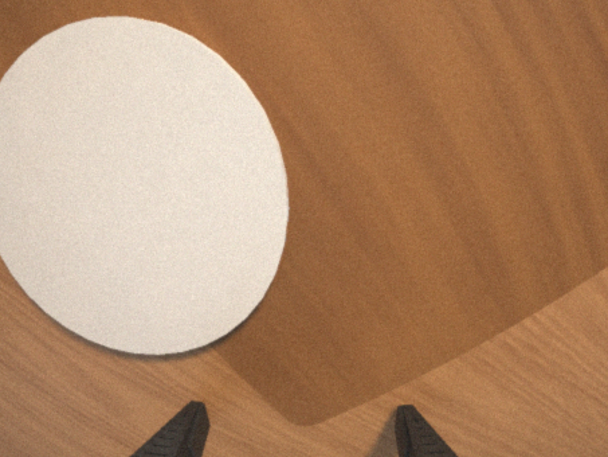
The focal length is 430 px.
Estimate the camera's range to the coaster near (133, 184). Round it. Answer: about 10 centimeters
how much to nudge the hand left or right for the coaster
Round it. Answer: left 4 centimeters
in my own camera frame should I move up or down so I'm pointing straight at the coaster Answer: up
